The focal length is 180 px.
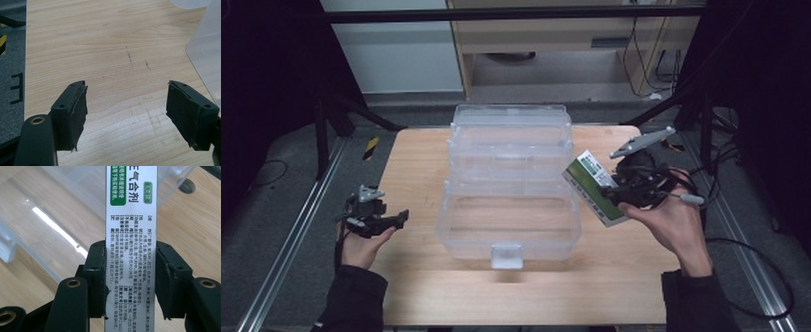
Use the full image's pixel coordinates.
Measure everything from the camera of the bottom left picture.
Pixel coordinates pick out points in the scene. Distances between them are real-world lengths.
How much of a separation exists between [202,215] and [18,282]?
16.91 inches

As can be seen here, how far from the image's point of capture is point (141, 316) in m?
0.096

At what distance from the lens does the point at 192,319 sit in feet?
0.232

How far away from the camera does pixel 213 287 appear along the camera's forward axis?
0.223ft

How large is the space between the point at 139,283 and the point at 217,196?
46.3 cm

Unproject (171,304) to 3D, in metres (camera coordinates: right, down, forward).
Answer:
(0.027, 0.025, 0.077)

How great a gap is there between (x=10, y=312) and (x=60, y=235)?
1.052ft

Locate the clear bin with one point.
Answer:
[23,199]

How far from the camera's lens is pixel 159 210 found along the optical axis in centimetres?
41.4

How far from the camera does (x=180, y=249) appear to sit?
0.385 m

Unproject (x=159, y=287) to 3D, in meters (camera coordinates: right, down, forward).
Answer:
(0.025, 0.019, 0.090)

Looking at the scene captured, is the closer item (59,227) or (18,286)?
(18,286)

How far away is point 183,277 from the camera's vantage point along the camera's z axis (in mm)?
74

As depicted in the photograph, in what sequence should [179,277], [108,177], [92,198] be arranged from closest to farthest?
[179,277] → [108,177] → [92,198]

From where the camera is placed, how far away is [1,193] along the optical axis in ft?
1.280

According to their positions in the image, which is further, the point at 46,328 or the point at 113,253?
the point at 113,253

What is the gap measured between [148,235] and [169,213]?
35.0 centimetres

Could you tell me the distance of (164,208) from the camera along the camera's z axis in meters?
0.417
